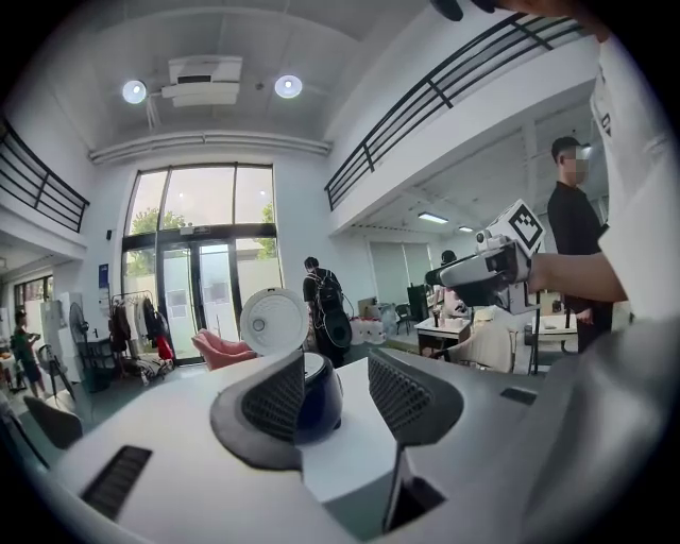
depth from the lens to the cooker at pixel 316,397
Estimated at 363 mm.
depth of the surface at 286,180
Estimated at 3513 mm.
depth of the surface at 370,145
Estimated at 2387 mm.
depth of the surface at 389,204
Estimated at 3003 mm.
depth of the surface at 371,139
Estimated at 2416 mm.
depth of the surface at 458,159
Estimated at 1667 mm.
